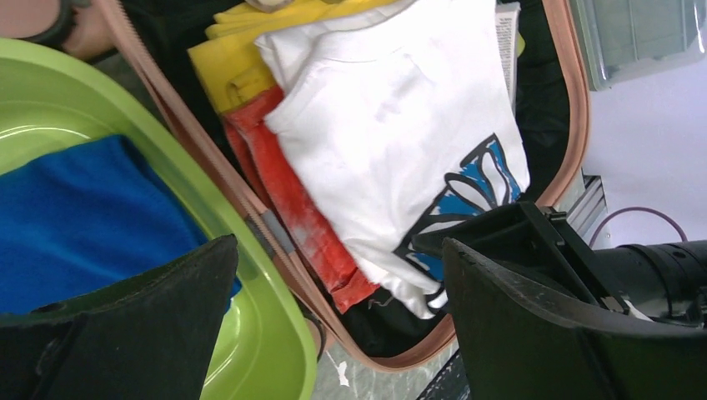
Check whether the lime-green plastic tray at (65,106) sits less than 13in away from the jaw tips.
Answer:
Yes.
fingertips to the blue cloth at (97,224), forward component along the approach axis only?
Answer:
Estimated 1.8in.
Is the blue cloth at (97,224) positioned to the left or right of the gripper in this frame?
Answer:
That's left.
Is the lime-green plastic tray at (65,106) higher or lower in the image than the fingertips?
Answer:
In the image, the lime-green plastic tray at (65,106) appears higher than the fingertips.
